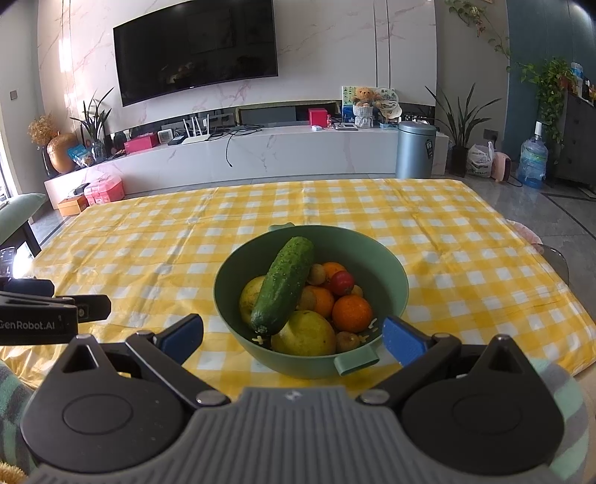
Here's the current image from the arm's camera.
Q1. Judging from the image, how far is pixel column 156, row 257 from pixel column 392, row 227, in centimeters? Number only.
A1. 43.7

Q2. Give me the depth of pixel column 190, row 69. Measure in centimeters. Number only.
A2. 155.8

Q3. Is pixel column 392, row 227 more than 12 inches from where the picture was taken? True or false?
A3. true

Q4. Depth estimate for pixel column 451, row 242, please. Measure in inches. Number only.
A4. 17.7

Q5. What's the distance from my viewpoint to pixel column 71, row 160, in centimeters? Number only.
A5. 176.9

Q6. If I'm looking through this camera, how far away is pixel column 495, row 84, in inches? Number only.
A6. 62.1

